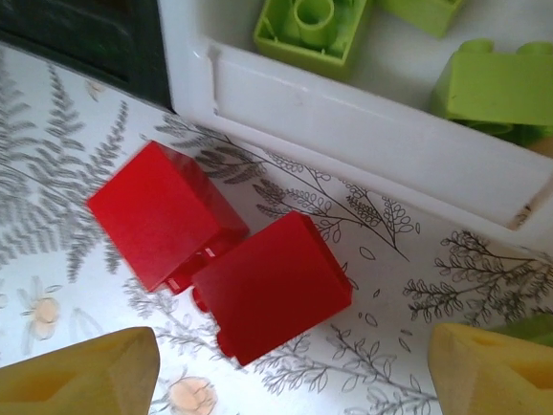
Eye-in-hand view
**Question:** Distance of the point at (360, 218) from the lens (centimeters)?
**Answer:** About 13.6 centimeters

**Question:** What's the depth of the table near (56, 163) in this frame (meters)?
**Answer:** About 0.165 meters

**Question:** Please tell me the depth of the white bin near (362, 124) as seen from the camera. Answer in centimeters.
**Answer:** About 9.8 centimeters

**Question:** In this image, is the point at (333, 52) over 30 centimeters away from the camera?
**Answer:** No

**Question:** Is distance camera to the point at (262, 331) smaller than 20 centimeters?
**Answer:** Yes

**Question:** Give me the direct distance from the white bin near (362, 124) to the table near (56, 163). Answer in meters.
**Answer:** About 0.136 meters

